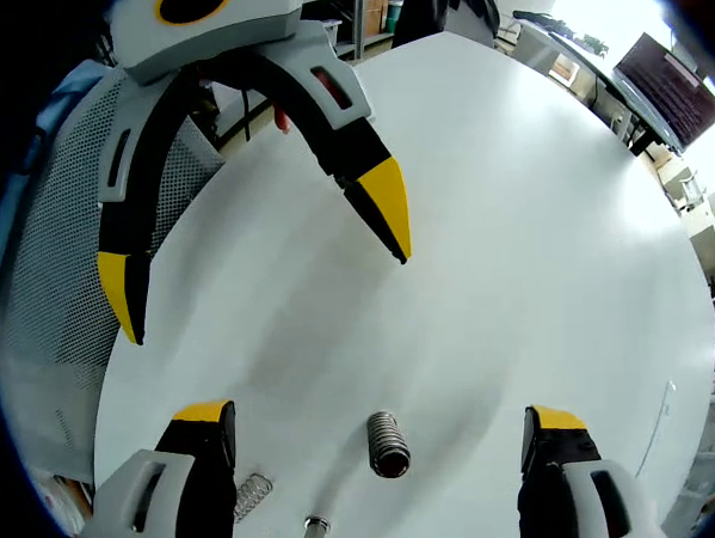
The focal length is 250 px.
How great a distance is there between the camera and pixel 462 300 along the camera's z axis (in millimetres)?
146

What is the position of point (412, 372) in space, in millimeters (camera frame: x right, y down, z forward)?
(31, 59, 133)

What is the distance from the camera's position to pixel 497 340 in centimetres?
13.7

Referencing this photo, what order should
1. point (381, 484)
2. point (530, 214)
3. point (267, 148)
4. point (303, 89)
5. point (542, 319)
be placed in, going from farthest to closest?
point (267, 148), point (530, 214), point (542, 319), point (381, 484), point (303, 89)

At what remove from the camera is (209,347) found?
0.450ft

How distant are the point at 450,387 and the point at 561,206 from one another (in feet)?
0.631

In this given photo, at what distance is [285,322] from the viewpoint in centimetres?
14.3

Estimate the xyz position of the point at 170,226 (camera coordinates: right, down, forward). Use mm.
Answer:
(-182, -45, 194)

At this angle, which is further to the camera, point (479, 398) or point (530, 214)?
point (530, 214)

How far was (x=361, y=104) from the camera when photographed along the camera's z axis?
0.293ft

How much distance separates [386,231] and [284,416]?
11.7 cm

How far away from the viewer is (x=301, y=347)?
0.453 ft

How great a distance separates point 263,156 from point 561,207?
267 mm

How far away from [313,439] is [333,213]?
0.142 m

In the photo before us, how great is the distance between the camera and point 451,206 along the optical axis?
0.551 ft

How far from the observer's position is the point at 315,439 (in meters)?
0.120

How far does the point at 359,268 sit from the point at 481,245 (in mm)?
85

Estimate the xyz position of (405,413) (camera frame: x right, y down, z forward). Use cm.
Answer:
(2.6, 8.1, 12.5)

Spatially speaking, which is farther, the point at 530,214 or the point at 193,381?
the point at 530,214

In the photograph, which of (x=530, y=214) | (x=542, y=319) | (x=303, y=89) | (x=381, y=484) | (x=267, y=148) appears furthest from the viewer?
(x=267, y=148)

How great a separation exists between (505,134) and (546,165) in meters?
0.053

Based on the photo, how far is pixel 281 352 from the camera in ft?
0.450

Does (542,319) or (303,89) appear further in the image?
(542,319)
